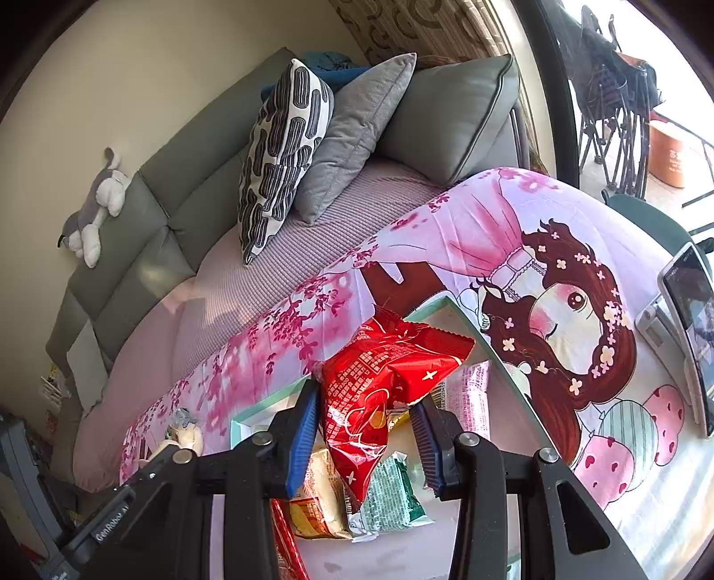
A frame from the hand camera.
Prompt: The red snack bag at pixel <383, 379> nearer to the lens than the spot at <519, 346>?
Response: Yes.

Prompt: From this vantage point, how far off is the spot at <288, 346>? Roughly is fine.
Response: About 36 cm.

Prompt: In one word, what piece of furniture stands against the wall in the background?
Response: Sofa

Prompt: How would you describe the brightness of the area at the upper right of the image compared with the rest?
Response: The upper right is much brighter than the rest and appears washed out by daylight.

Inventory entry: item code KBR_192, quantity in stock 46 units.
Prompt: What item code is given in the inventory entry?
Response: The item code given is KBR_192.

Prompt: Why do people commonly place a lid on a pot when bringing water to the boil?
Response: A lid traps heat and steam, so the water boils sooner.

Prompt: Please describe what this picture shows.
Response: A black two-fingered gripper is holding a shiny red packet above a shallow tray of other packets, on a surface covered with a pink illustrated cloth, with a grey and pink sofa behind it.

